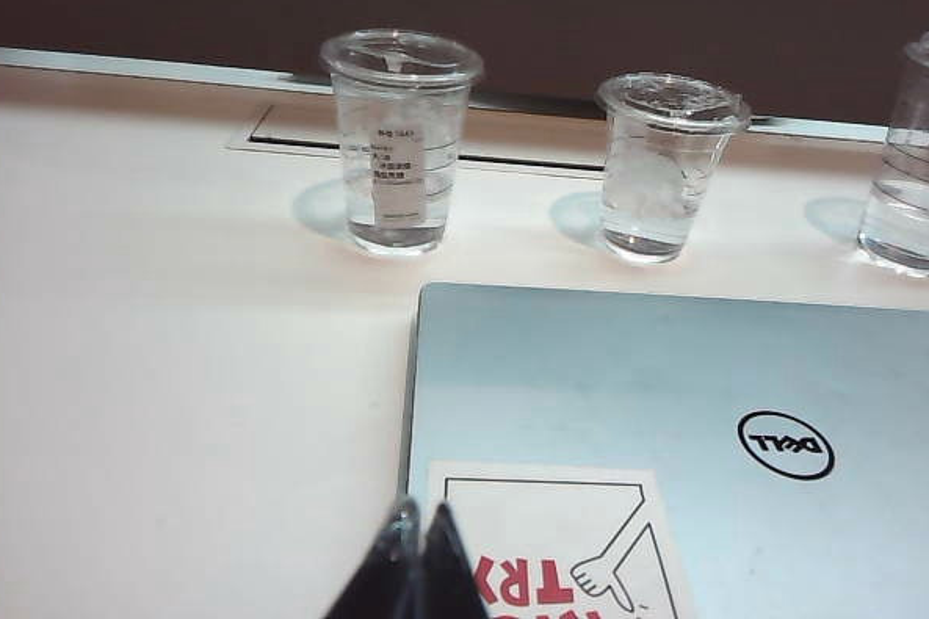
If the photo were rotated 180 degrees, which side of the cup would the laptop be on, right or left?
Answer: left
Looking at this photo, which side of the laptop holds the cup, right or left?
Answer: left
In pixel coordinates where y counts downward from the top row, which of the laptop or the cup has the smaller y value?
Answer: the cup
Sweeping upward from the bottom border of the picture, would the laptop be reached before the cup?
Answer: yes
